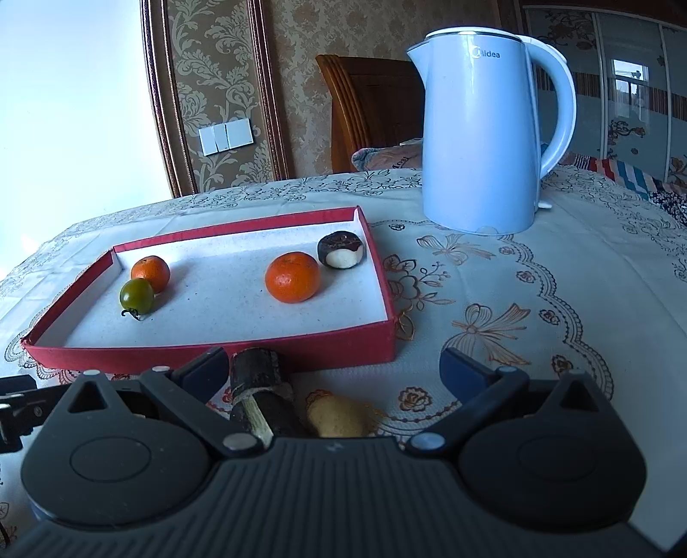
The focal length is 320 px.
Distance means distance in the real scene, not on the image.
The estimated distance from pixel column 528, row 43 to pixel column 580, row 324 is 305 millimeters.
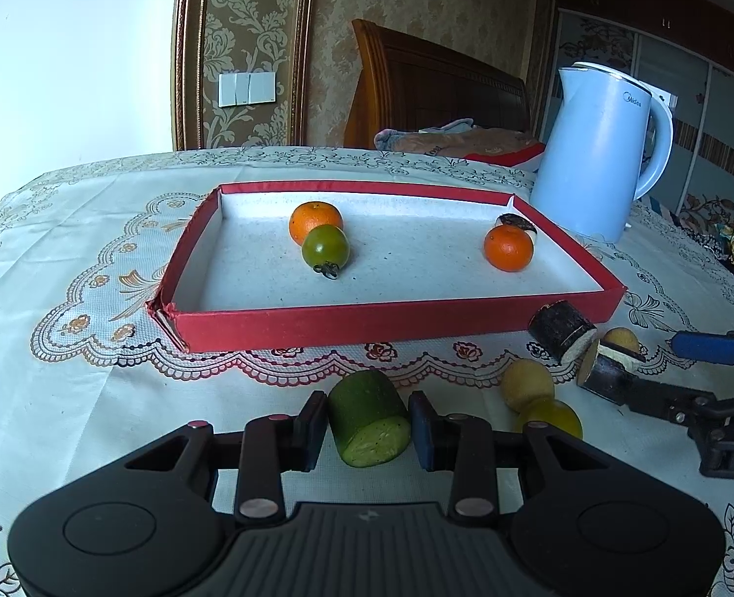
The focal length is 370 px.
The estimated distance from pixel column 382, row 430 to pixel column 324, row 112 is 1217 millimeters.
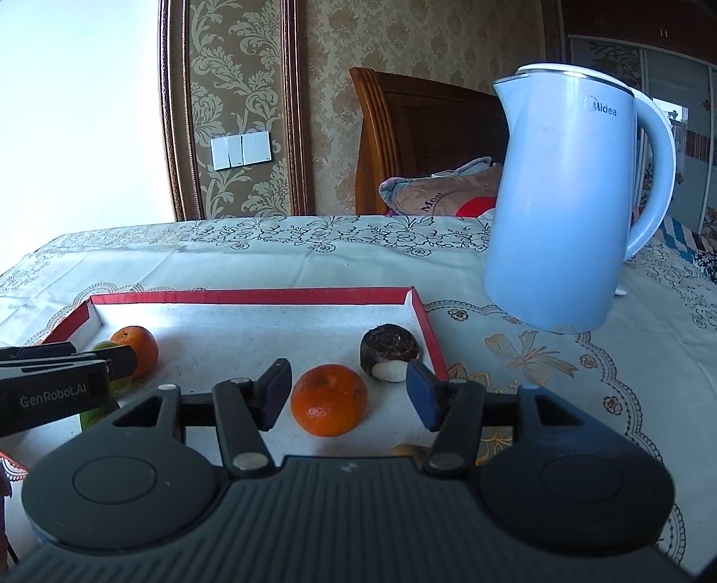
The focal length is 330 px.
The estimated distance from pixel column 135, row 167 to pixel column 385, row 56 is 974 millimeters.
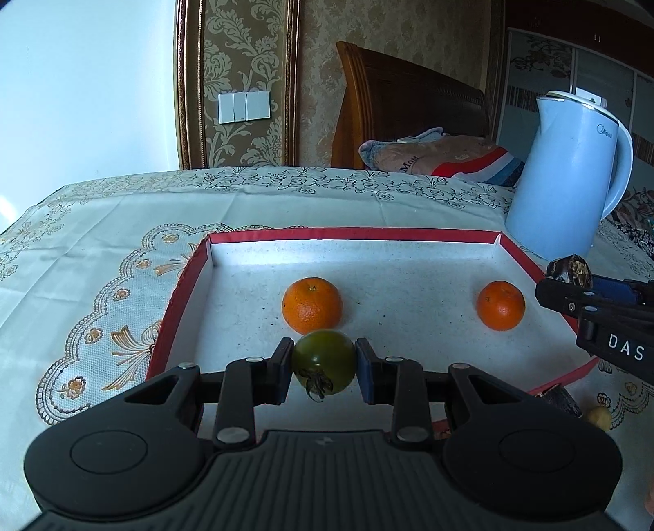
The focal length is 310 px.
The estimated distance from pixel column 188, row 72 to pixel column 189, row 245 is 611 millimeters.
